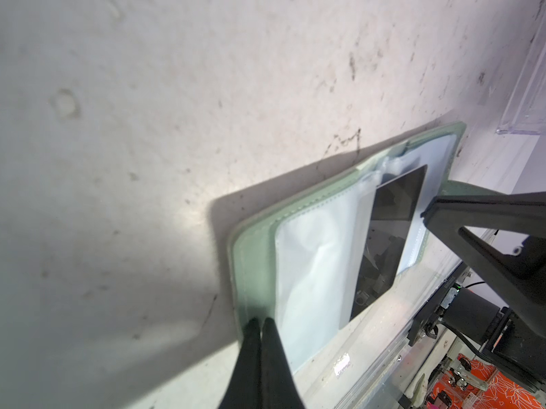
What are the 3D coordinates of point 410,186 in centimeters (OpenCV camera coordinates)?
(7.4, -0.9, 12.8)

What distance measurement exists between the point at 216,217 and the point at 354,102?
2.27 inches

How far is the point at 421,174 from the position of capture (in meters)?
0.131

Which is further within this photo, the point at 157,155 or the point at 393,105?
the point at 393,105

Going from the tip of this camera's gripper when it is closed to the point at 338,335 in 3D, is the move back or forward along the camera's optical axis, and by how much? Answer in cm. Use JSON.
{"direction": "forward", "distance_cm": 6.6}

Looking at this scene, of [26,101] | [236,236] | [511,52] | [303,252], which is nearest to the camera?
[26,101]

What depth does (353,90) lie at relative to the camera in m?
0.076

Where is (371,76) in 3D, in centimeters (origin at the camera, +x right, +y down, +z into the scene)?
(3.3, -4.0, 7.8)

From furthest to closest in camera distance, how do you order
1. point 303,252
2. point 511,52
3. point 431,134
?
point 511,52 > point 431,134 > point 303,252

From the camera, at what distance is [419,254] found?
0.629 ft

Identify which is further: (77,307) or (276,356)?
(276,356)

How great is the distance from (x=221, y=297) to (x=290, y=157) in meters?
0.049

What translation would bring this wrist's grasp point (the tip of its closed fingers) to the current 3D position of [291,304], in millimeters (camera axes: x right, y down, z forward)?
(13, -8, 6)

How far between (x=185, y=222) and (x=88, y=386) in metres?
0.050

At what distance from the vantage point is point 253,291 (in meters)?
0.082

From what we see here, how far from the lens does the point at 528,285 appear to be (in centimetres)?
12.9

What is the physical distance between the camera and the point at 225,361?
0.093 meters

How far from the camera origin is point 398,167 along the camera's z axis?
0.112 meters

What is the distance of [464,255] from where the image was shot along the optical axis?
5.49 inches

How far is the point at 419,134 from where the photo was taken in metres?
0.113

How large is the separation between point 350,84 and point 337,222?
0.161ft

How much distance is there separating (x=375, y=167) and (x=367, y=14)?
5.2 centimetres

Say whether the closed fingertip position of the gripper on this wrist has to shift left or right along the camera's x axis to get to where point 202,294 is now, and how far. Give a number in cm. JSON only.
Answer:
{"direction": "left", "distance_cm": 1.8}

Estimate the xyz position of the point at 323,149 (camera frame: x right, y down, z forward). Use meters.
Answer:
(0.017, -0.017, 0.078)

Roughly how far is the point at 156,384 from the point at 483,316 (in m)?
0.485

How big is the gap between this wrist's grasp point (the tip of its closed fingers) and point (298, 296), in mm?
20

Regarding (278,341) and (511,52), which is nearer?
(278,341)
